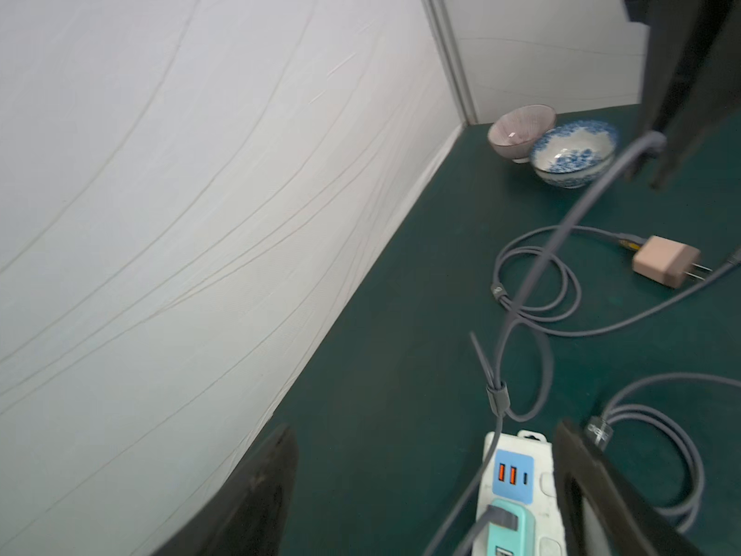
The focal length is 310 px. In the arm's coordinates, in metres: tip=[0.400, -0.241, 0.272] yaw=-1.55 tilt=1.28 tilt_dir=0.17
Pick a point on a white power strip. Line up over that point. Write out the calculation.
White power strip: pixel (516, 479)
Where the gripper would land: (539, 535)
Gap right in the image ≈ -0.010 m
Gap up in the image ≈ 0.036 m
Image right, in the arm's axes = (cos(yaw), sin(yaw)) = (cos(-1.55), sin(-1.55)) = (0.021, -1.000)
Image up, in the arm's axes = (-sin(yaw), cos(yaw)) = (1.000, 0.021)
Move = gap right · image right + gap up · image up = -0.010 · (0.021, -1.000) + 0.036 · (1.000, 0.021) = (0.036, 0.011) m
Goal = tip + move = (0.400, -0.241) + (0.036, 0.011) = (0.436, -0.230) m
Length of the move = √(0.036² + 0.011²) = 0.038 m
Lined up before the move (within 0.02 m)? 0.038 ≥ 0.02, so no
